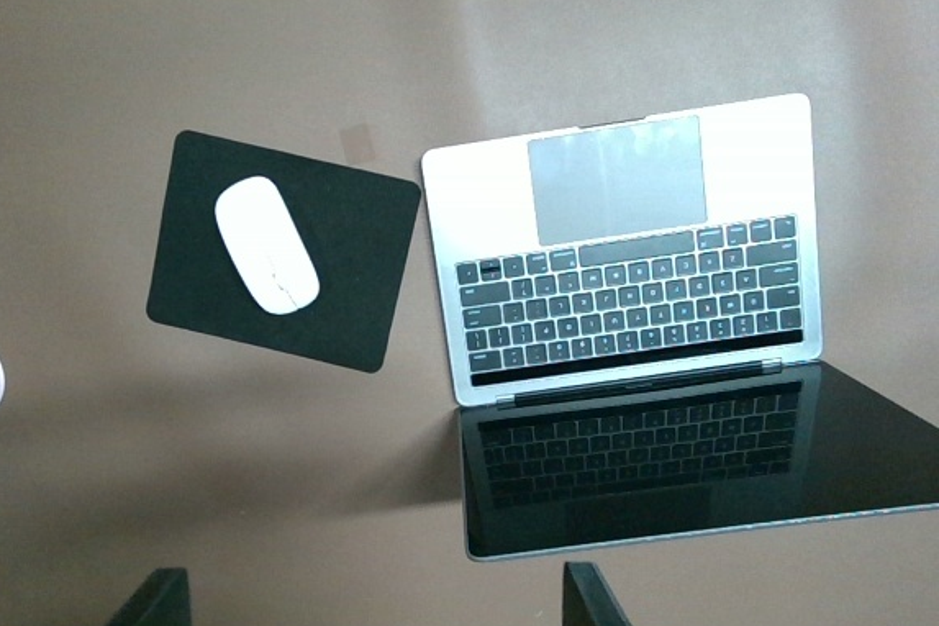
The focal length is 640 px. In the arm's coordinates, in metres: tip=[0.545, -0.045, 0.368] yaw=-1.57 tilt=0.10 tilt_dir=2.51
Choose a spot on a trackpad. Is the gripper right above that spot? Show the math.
Trackpad: pixel (628, 177)
Going straight down, the gripper lands at: (433, 340)
Offset right in the picture ≈ 0.155 m
Offset up in the picture ≈ 0.129 m
Picture right, in the arm's axes = (cos(yaw), sin(yaw)) = (cos(-1.57), sin(-1.57)) = (0.001, -1.000)
Picture up, in the arm's axes = (-sin(yaw), cos(yaw)) = (1.000, 0.001)
Move = offset right · picture right + offset up · picture up = 0.155 · (0.001, -1.000) + 0.129 · (1.000, 0.001) = (0.129, -0.155) m
Target = tip + move = (0.545, -0.045) + (0.129, -0.155) = (0.674, -0.200) m
Distance to move = √(0.129² + (-0.155)²) = 0.202 m
Lined up (within 0.02 m)? 0.202 ≥ 0.02, so no
